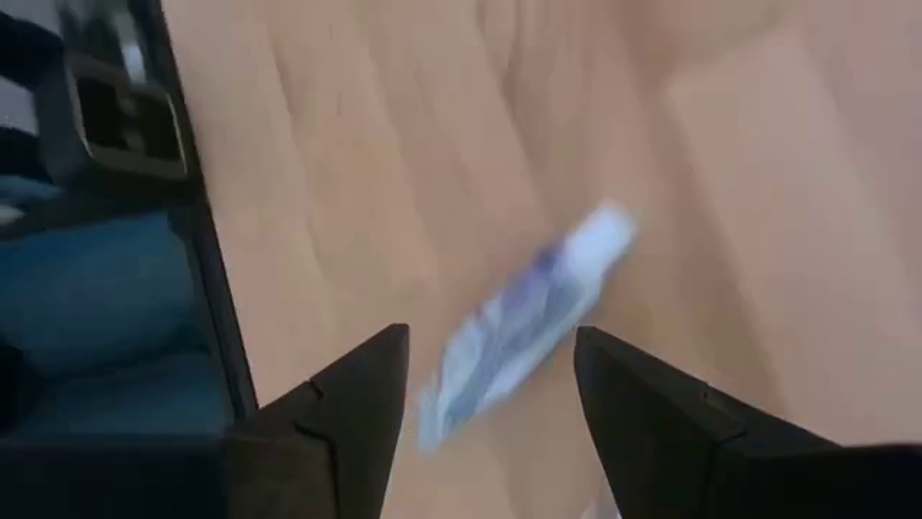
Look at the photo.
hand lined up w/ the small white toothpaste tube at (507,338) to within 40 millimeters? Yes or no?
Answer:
Yes
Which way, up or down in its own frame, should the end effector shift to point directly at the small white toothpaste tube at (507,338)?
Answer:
down
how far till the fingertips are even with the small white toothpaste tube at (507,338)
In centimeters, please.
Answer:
4.4
